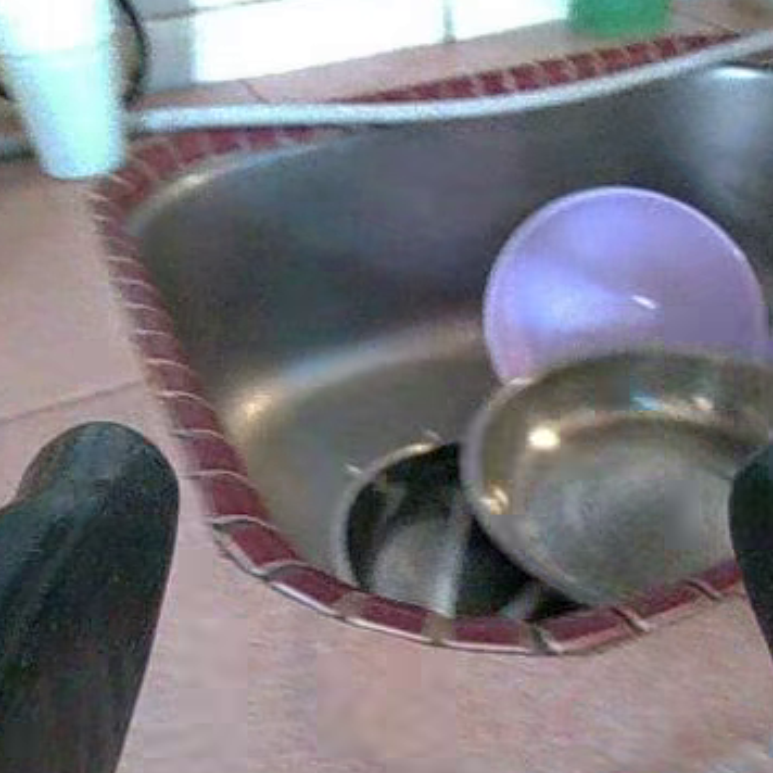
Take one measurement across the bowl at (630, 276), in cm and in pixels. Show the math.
Real size ≈ 13.1 cm
Endpoints: (487, 290), (751, 265)
Size in pixels = √((751 − 487)² + (290 − 265)²) = 265 px
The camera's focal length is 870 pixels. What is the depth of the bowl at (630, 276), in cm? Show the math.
Depth = focal length × real size ÷ size in pixels = 870 × 13.1 ÷ 265 = 43.0 cm
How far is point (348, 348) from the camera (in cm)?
49.6
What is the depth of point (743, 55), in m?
0.51
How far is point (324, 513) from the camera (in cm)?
42.7
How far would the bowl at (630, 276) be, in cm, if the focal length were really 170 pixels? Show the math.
Depth = focal length × real size ÷ size in pixels = 170 × 13.1 ÷ 265 = 8.4 cm
